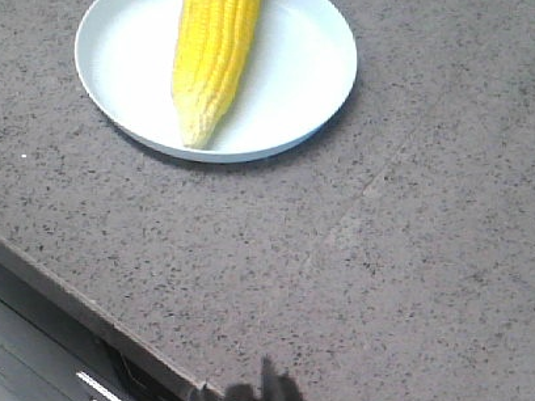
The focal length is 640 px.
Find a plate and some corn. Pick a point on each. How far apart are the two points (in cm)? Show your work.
Plate: at (299, 74), depth ≈ 44.2 cm
Corn: at (220, 8), depth ≈ 39.9 cm
Gap in the image plane ≈ 5.9 cm
Depth gap = 44.2 - 39.9 = 4.3 cm
Total distance = √(gap in the image plane² + depth gap²) = √(5.9² + 4.3²) = 7.3 cm
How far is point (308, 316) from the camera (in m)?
0.350
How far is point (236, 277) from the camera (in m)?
0.359
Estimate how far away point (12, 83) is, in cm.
42.4
